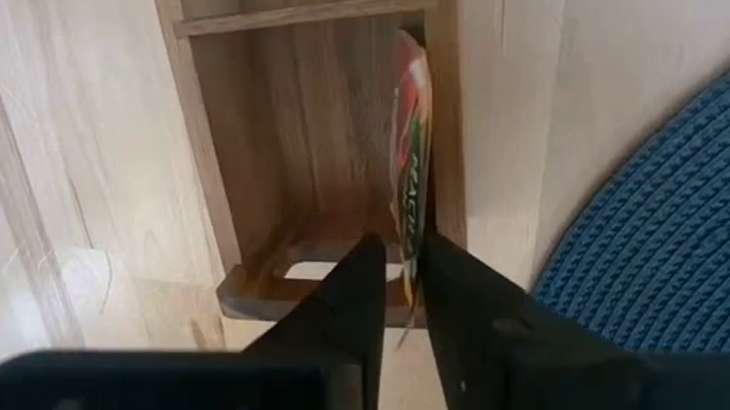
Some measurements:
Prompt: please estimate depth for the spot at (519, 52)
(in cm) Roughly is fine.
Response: Its depth is about 15 centimetres.

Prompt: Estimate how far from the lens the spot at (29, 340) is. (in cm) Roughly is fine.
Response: About 28 centimetres from the camera.

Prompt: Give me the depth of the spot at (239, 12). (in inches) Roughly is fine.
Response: The depth is 6 inches.

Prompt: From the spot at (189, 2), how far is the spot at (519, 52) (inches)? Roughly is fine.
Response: They're about 4 inches apart.

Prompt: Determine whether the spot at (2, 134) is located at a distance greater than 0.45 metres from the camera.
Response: no

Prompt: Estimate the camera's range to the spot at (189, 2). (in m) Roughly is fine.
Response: That's 0.12 metres.

